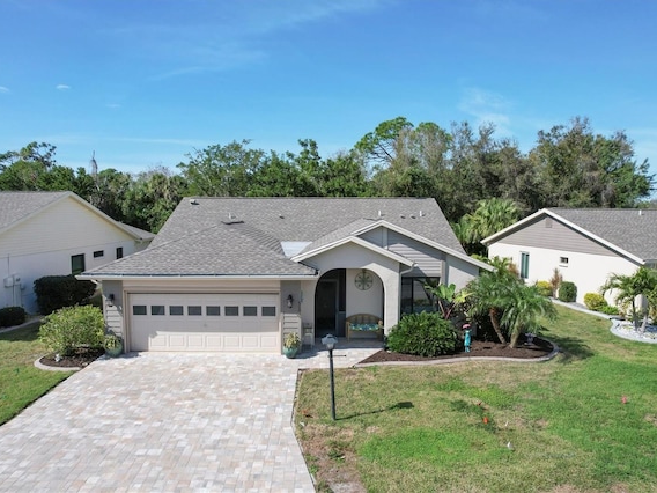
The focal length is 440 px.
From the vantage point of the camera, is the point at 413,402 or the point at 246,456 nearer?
the point at 246,456

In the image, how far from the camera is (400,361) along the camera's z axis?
13420 millimetres

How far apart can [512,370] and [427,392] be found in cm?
330

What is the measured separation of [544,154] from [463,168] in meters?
8.62

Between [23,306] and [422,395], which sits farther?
[23,306]

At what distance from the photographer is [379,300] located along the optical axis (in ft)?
52.8

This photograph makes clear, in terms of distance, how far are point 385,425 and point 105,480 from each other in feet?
17.5

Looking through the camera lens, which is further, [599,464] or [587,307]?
[587,307]

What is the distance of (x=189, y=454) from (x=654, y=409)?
34.1ft

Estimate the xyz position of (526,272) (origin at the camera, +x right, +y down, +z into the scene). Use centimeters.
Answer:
(1189, 156, 2663)

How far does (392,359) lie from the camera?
13.6 m

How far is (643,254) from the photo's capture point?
62.8 ft

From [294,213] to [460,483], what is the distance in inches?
631

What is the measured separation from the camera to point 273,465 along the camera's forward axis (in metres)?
7.91

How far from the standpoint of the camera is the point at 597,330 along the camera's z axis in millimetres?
17716

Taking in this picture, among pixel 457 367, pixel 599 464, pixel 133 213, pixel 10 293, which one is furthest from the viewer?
pixel 133 213

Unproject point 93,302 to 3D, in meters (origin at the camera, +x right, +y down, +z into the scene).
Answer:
(-12.04, 2.87, 22.67)

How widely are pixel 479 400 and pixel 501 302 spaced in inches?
161

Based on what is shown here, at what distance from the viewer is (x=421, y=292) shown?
16.7 metres

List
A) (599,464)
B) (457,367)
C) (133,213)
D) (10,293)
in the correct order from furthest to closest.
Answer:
(133,213)
(10,293)
(457,367)
(599,464)

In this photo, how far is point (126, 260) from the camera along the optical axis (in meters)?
14.3

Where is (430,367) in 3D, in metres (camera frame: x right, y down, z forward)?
(3.03, 3.58, 13.16)

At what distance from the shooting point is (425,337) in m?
13.9
